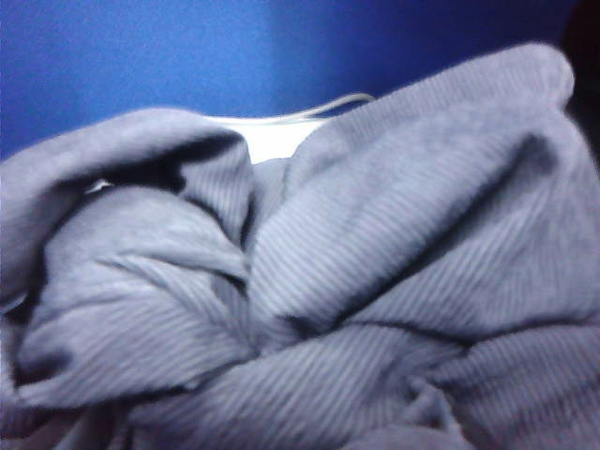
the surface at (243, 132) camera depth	28.4 centimeters
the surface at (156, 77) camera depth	31.0 centimeters
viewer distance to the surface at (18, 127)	31.7 centimeters
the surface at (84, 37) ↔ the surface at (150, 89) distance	5.1 centimeters
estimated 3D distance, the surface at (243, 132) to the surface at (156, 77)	8.5 centimeters
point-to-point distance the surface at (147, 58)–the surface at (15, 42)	8.3 centimeters
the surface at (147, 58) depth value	30.1 centimeters
